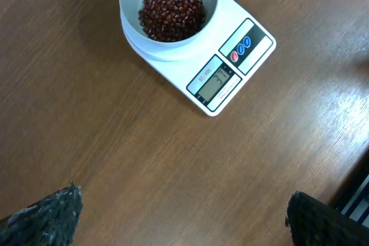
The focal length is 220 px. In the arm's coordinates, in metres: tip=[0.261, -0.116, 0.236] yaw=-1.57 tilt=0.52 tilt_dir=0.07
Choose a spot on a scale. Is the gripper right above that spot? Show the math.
Scale: pixel (232, 65)
Going straight down, the gripper lands at: (193, 155)
Error right in the image ≈ 0.057 m
Error up in the image ≈ 0.135 m
Image right, in the arm's axes = (cos(yaw), sin(yaw)) = (cos(-1.57), sin(-1.57)) = (0.001, -1.000)
Image up, in the arm's axes = (-sin(yaw), cos(yaw)) = (1.000, 0.001)
Move = error right × image right + error up × image up = 0.057 × (0.001, -1.000) + 0.135 × (1.000, 0.001) = (0.135, -0.057) m
Goal = tip + move = (0.261, -0.116) + (0.135, -0.057) = (0.396, -0.173) m
Length of the move = √(0.135² + (-0.057)²) = 0.147 m
Lined up (within 0.02 m)? 0.147 ≥ 0.02, so no
